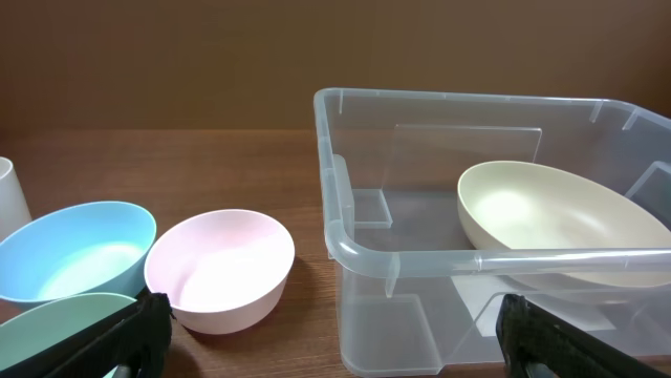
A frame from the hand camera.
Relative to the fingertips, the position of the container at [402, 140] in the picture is higher.
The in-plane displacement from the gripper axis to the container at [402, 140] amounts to 3 inches right and 2 inches down.
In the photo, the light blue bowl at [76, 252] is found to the left of the gripper.
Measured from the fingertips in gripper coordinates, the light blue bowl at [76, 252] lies 10 inches left, 5 inches down and 8 inches forward.
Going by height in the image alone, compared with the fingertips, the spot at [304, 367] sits lower.
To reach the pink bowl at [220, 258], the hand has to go left.
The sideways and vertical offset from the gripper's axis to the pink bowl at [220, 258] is 4 inches left and 5 inches down.
